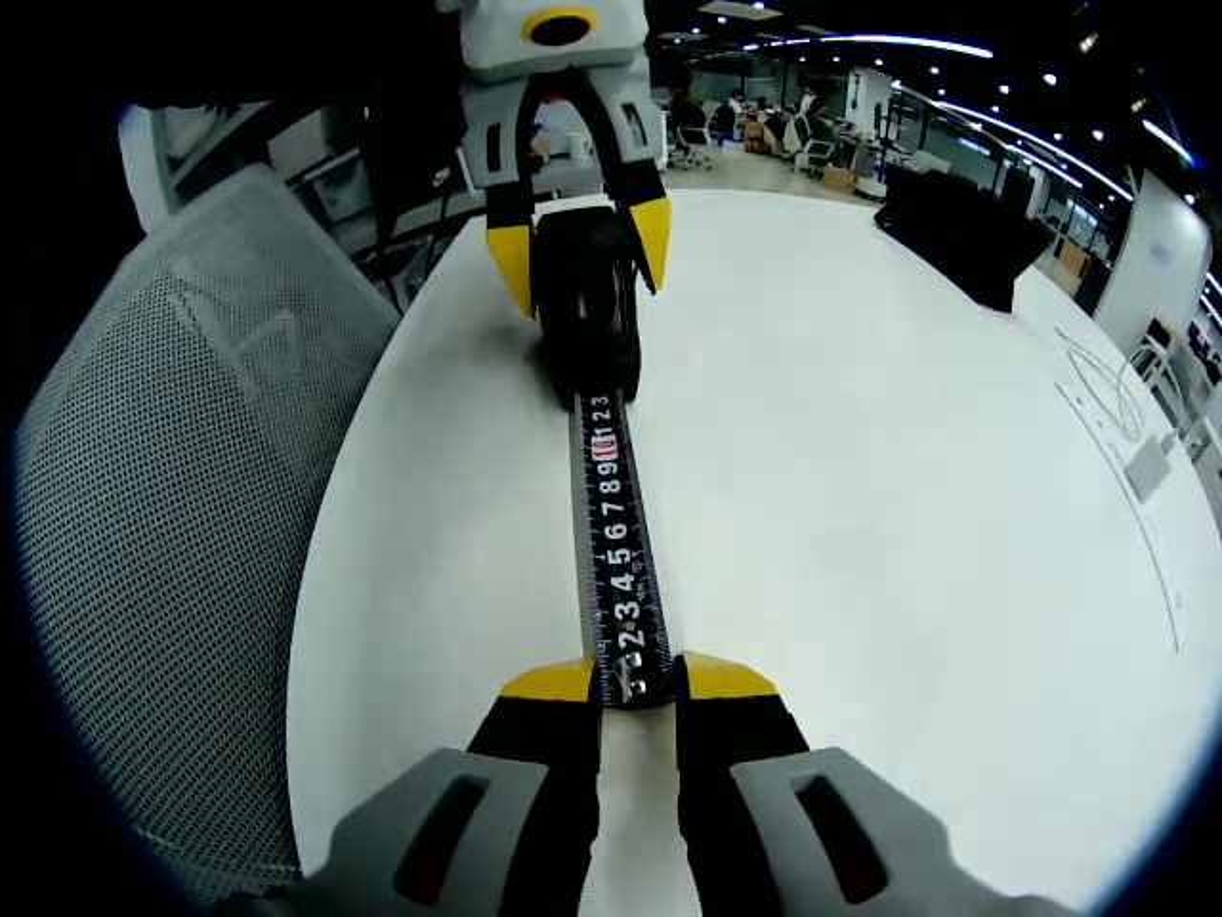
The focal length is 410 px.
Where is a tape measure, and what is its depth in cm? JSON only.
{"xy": [621, 597], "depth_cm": 13.1}
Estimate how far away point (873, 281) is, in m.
0.29
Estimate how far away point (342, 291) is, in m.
0.24
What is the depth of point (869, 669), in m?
0.11
